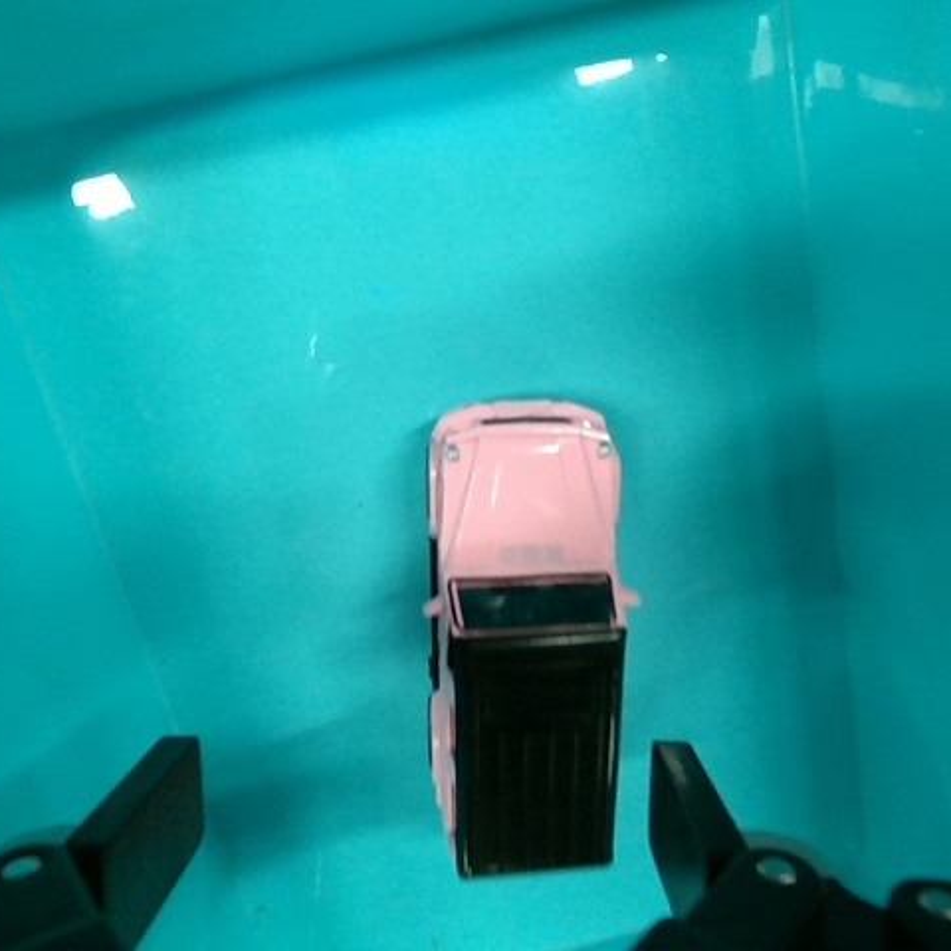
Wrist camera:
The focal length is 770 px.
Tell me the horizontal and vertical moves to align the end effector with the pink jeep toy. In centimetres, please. right 2.2 cm, then up 2.3 cm
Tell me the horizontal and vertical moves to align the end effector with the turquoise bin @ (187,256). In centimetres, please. left 6.8 cm, then up 11.3 cm
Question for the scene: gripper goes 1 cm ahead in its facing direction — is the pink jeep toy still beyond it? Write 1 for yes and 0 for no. 1
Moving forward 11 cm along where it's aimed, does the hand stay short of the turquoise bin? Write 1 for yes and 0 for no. 0
